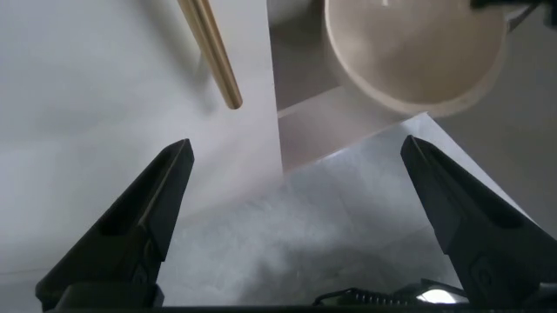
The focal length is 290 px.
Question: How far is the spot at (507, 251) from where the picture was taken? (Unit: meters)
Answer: 0.068 meters

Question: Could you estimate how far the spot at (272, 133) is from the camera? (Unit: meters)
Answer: 0.334 meters

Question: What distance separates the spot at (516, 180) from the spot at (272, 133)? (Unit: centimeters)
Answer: 48.0 centimeters

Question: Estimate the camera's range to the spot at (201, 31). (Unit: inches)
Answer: 5.0 inches

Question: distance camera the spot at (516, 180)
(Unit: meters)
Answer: 0.518 meters

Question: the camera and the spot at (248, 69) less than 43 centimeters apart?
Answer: yes

